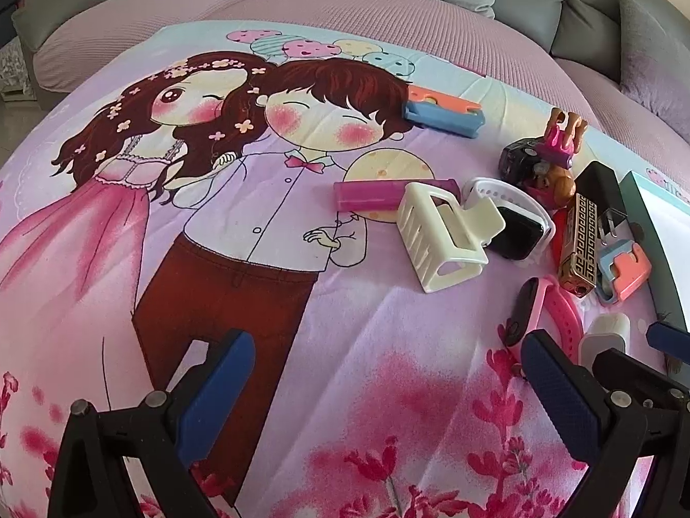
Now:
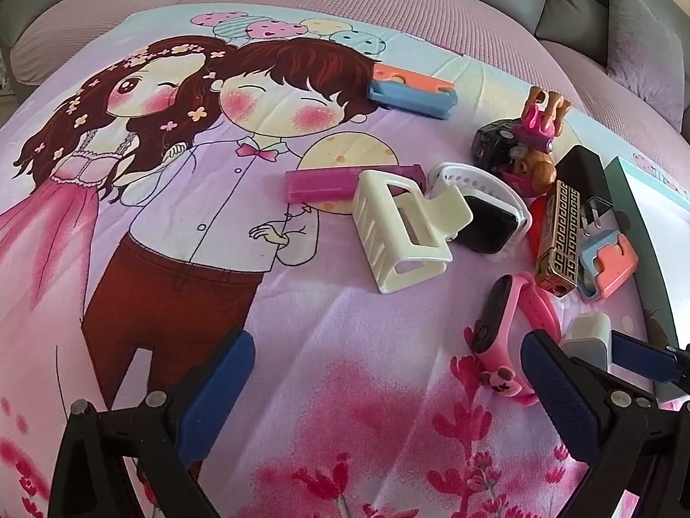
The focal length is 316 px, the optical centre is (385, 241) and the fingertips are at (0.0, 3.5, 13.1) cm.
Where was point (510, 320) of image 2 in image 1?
[537, 318]
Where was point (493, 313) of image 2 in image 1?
[522, 312]
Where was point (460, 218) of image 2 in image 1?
[494, 225]
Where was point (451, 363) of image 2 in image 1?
[487, 355]
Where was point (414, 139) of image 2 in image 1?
[447, 155]
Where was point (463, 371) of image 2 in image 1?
[498, 363]
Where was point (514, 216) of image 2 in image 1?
[540, 225]
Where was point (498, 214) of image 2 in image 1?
[525, 223]
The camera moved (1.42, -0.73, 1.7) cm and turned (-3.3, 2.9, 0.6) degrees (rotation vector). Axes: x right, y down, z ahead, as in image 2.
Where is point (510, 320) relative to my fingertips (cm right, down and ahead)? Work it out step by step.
Match in image 1: (537, 318)
Lens distortion: too large to triangulate
Depth by eye ~ 13.2 cm
Right of the camera ~ 5.6 cm
Down from the camera ~ 3.5 cm
From the fingertips = (right, down, depth) - fingertips = (5.6, 3.5, 13.2) - (0.0, 3.5, 13.1) = (5.6, 0.0, 0.1) cm
Between the fingers? no
